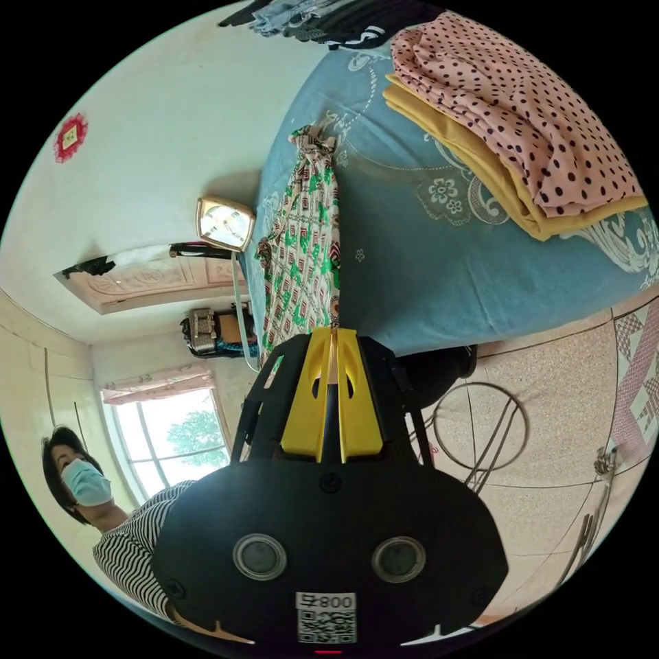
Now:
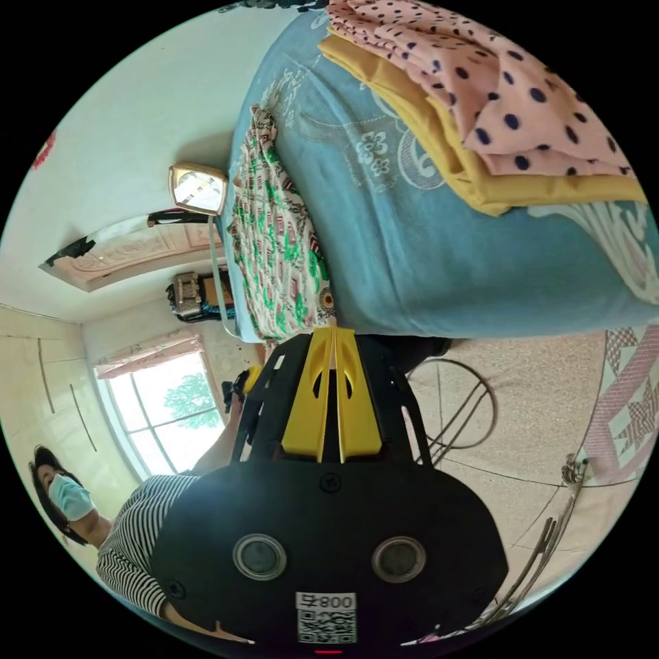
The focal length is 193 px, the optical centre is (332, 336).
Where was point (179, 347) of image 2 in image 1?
[190, 382]
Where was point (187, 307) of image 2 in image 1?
[201, 342]
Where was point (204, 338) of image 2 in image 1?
[216, 374]
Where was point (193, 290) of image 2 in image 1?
[208, 325]
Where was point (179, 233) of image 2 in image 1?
[199, 268]
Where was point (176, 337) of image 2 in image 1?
[187, 371]
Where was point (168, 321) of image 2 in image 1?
[181, 355]
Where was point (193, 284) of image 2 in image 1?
[209, 320]
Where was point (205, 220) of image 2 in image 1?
[228, 255]
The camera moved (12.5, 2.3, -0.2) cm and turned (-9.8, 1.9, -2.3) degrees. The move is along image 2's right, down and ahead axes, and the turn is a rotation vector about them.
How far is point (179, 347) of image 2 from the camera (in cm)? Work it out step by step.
Same point in image 1: (190, 382)
Lens distortion: too large to triangulate
Depth by eye ≈ 226.1 cm
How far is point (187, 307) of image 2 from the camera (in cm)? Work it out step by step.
Same point in image 1: (201, 342)
Lens distortion: too large to triangulate
Depth by eye ≈ 180.0 cm
